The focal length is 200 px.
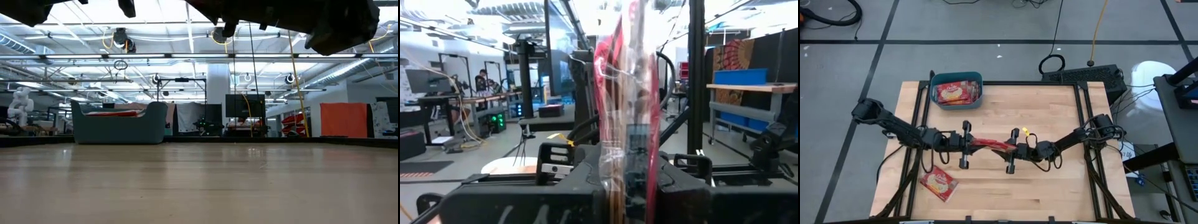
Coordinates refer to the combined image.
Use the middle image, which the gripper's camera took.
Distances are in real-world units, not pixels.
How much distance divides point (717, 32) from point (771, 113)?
2.785m

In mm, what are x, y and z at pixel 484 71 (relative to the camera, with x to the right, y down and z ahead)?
(-2735, -1000, 4735)

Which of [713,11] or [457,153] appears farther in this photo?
[713,11]

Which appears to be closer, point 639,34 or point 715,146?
point 639,34

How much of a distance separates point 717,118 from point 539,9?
4.045m

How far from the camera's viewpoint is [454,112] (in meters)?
4.163

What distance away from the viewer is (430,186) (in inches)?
95.84

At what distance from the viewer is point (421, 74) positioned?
3.644 metres

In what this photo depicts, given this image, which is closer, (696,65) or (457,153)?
(696,65)

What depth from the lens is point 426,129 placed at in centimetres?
369.5

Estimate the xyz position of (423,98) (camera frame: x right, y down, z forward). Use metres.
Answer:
(-3.165, -0.278, 3.560)

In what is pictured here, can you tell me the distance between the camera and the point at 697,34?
567mm

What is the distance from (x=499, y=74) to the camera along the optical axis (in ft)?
16.649

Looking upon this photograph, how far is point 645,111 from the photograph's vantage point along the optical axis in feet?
0.227

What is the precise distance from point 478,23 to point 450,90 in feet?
5.710

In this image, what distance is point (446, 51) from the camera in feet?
14.600

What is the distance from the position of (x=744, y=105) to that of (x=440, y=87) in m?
5.362
